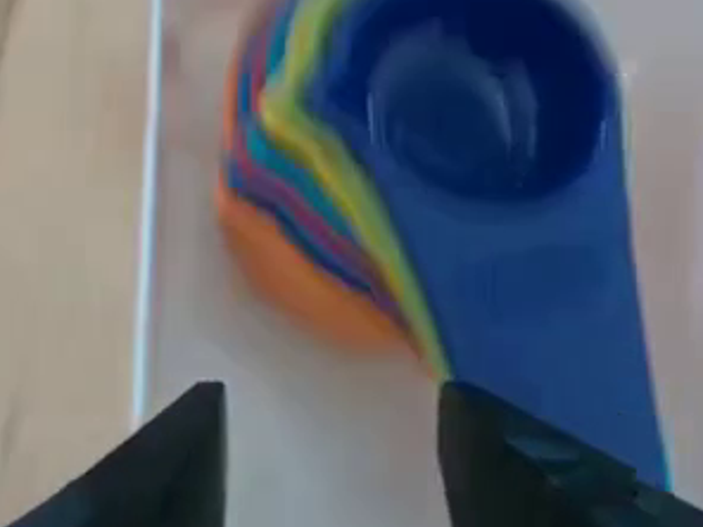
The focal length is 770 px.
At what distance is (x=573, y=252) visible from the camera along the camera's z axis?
0.142m

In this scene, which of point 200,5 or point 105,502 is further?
point 200,5

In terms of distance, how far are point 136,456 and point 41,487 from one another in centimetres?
12.3

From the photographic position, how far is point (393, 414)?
0.210 meters

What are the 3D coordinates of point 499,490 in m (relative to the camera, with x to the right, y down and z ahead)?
(0.016, 0.025, 0.086)

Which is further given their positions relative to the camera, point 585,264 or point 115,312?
point 115,312

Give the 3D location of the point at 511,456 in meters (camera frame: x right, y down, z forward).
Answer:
(0.017, 0.020, 0.083)

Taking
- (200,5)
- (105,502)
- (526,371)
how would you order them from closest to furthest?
(105,502), (526,371), (200,5)

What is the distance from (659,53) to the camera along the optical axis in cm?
27.2

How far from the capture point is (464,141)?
0.472 feet

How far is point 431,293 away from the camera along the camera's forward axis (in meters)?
0.134

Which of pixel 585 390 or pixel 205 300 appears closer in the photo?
pixel 585 390

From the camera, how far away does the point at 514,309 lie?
0.447 ft

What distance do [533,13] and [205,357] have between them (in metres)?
0.115

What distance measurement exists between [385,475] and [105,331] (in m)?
0.083

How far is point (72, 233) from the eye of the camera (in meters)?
0.202

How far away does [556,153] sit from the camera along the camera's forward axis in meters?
0.147

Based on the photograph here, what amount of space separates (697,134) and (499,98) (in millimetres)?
145

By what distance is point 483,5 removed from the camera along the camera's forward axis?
0.150m

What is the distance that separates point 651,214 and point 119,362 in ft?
0.552

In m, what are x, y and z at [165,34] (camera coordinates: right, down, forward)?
(-0.056, -0.069, 0.227)

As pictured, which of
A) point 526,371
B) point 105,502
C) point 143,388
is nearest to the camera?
point 105,502

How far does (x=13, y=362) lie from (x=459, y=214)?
12.1 cm
